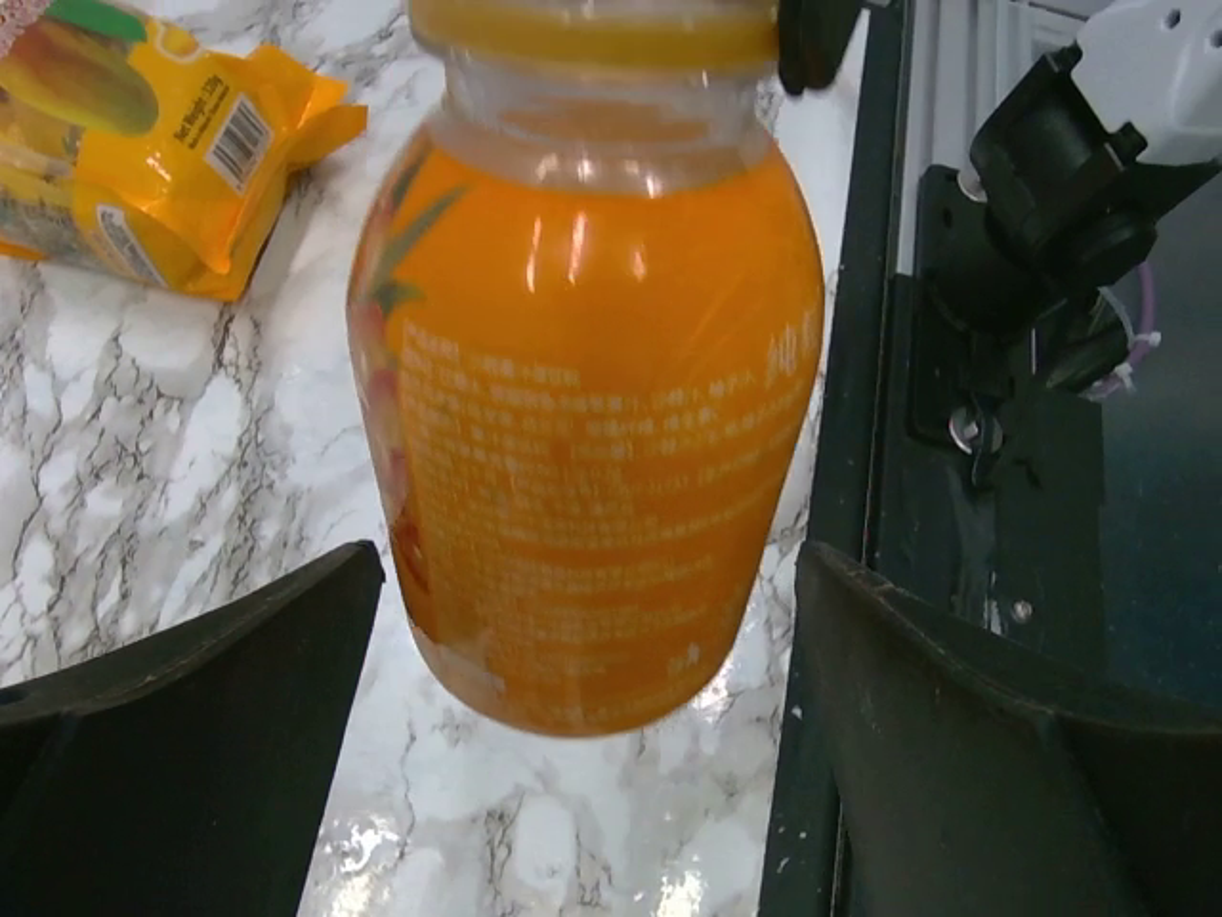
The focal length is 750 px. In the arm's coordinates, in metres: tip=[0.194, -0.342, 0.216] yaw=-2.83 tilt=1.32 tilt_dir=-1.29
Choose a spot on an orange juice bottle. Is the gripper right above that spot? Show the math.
Orange juice bottle: at (587, 295)
Spot straight below the gripper: (584, 561)
Error right in the image ≈ -0.007 m
Error up in the image ≈ -0.001 m
Image right, in the arm's axes = (cos(yaw), sin(yaw)) = (cos(-2.83), sin(-2.83)) = (-0.952, -0.307)
Image up, in the arm's axes = (-sin(yaw), cos(yaw)) = (0.307, -0.952)
Move = error right × image right + error up × image up = -0.007 × (-0.952, -0.307) + (-0.001) × (0.307, -0.952) = (0.006, 0.003) m
Goal = tip + move = (0.194, -0.342) + (0.006, 0.003) = (0.200, -0.339) m
Length of the move = √(0.006² + 0.003²) = 0.007 m
Lined up (within 0.02 m)? 0.007 < 0.02, so yes
